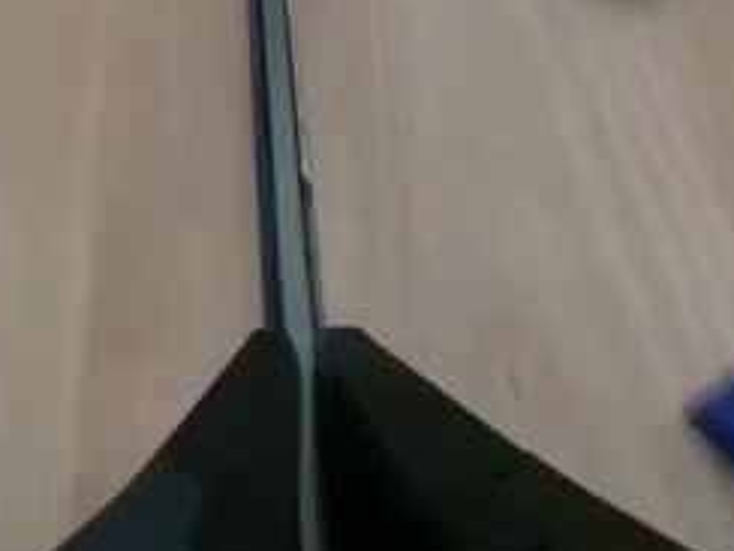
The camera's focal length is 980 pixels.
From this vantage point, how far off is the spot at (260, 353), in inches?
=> 3.9
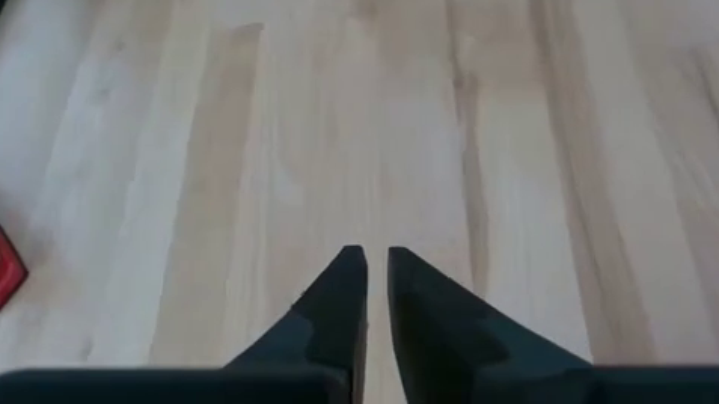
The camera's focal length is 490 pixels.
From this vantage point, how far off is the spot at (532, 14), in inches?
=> 11.6
